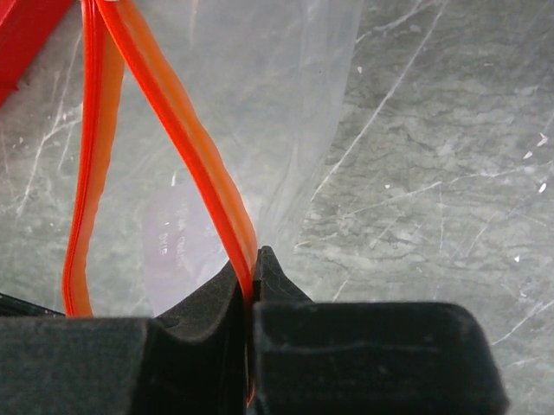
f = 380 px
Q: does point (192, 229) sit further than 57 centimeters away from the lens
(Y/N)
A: N
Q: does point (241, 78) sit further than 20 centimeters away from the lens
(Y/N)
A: Y
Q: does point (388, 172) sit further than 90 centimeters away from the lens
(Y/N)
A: N
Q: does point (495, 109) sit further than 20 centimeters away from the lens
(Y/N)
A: Y
